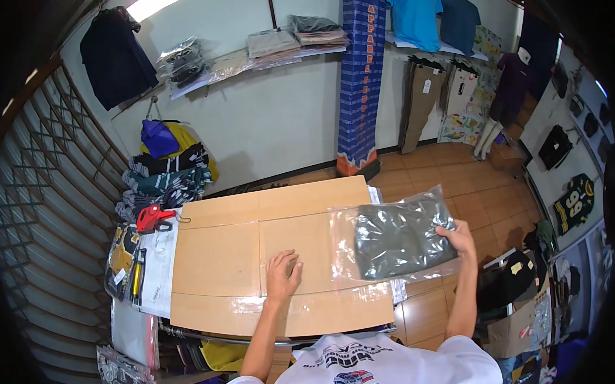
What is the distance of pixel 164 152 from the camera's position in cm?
113.7

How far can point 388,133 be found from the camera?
1827mm

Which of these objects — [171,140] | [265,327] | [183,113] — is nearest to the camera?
[265,327]

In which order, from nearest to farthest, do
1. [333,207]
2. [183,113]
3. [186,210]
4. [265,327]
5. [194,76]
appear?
1. [265,327]
2. [333,207]
3. [186,210]
4. [194,76]
5. [183,113]

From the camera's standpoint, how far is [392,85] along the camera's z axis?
5.007 feet

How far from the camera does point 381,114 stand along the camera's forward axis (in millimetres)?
1660

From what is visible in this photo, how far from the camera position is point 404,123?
1.672 metres

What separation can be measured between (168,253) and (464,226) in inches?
39.89

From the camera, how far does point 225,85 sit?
1.300 meters

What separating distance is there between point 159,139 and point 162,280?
971 mm

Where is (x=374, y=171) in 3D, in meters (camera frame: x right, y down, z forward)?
(0.613, -0.194, 1.825)

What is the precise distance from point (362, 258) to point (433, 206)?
0.848 ft

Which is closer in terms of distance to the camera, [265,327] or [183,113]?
[265,327]

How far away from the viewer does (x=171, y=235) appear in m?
0.698

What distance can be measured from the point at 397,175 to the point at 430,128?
73.1cm

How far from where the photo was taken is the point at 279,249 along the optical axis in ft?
2.044

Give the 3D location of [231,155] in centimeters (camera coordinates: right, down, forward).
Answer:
(-67.9, -32.9, 175.0)

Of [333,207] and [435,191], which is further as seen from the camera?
[333,207]

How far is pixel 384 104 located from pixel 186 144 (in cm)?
166.8

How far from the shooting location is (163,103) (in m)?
1.218

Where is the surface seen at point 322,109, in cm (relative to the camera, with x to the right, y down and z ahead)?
(12.1, -67.3, 158.3)

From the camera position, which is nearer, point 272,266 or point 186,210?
point 272,266

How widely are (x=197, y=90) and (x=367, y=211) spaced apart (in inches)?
57.79
